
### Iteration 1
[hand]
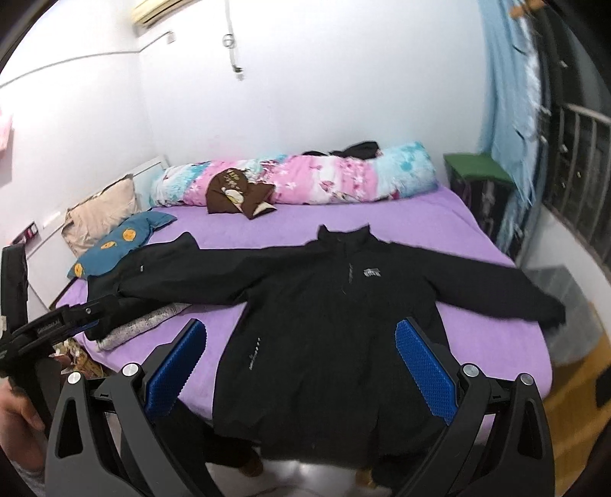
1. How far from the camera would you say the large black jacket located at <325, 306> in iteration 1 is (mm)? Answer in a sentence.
The large black jacket located at <325, 306> in iteration 1 lies at roughly 639 mm from the camera.

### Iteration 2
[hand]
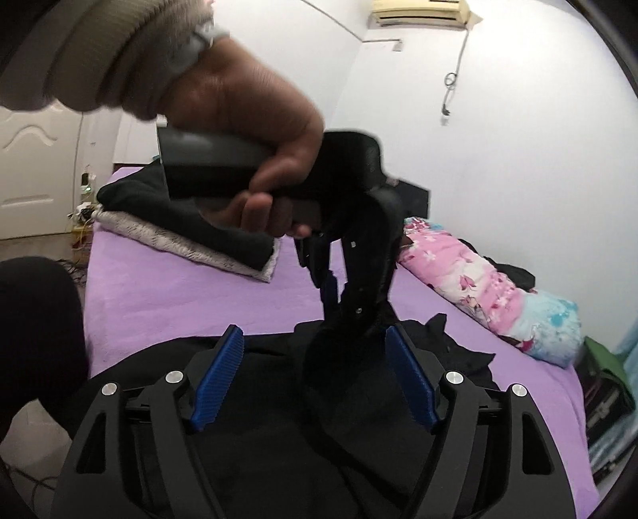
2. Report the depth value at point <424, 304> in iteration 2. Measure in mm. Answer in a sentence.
The distance between the lens and point <424, 304> in iteration 2 is 744 mm.

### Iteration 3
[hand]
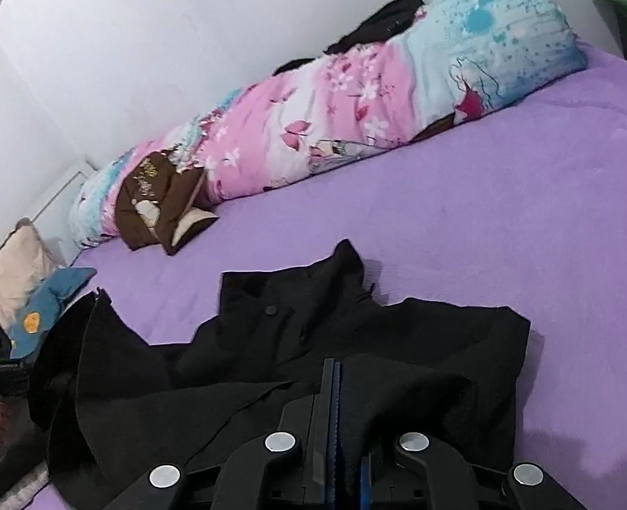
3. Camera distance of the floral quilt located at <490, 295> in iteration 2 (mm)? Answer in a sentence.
Judging by eye, the floral quilt located at <490, 295> in iteration 2 is 763 mm from the camera.
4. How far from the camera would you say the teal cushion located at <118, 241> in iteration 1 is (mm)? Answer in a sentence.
The estimated depth of the teal cushion located at <118, 241> in iteration 1 from the camera is 1041 mm.
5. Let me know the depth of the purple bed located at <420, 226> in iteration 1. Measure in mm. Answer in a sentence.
Relative to the camera, the purple bed located at <420, 226> in iteration 1 sits at a depth of 907 mm.
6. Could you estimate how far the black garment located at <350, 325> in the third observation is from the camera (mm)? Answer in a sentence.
From the lens, the black garment located at <350, 325> in the third observation is about 376 mm away.
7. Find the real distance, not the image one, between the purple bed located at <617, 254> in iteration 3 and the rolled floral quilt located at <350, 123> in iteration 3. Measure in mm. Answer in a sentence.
Measured point to point, the purple bed located at <617, 254> in iteration 3 and the rolled floral quilt located at <350, 123> in iteration 3 are 540 mm apart.
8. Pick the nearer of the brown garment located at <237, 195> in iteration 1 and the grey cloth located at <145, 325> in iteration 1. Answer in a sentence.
Weighing the brown garment located at <237, 195> in iteration 1 against the grey cloth located at <145, 325> in iteration 1 for camera distance, the nearer is the grey cloth.
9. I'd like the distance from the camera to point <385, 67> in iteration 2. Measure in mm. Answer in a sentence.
From where the picture was taken, point <385, 67> in iteration 2 is about 1337 mm away.
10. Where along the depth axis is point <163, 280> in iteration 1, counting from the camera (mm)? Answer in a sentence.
Along the camera's viewing axis, point <163, 280> in iteration 1 is 659 mm out.
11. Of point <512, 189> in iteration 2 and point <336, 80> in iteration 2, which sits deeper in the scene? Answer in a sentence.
Comparing point <512, 189> in iteration 2 with point <336, 80> in iteration 2, the object at greater depth is point <336, 80> in iteration 2.
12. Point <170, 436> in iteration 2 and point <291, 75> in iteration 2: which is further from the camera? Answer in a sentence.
Given point <170, 436> in iteration 2 and point <291, 75> in iteration 2, the farther one from the lens is point <291, 75> in iteration 2.
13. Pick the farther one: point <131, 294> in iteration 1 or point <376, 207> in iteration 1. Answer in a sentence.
Measured from the camera, the farther of point <131, 294> in iteration 1 and point <376, 207> in iteration 1 is point <376, 207> in iteration 1.
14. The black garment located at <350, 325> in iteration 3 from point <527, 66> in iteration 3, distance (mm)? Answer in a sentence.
The real-world distance between the black garment located at <350, 325> in iteration 3 and point <527, 66> in iteration 3 is approximately 528 mm.
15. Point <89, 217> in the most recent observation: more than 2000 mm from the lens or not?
No.
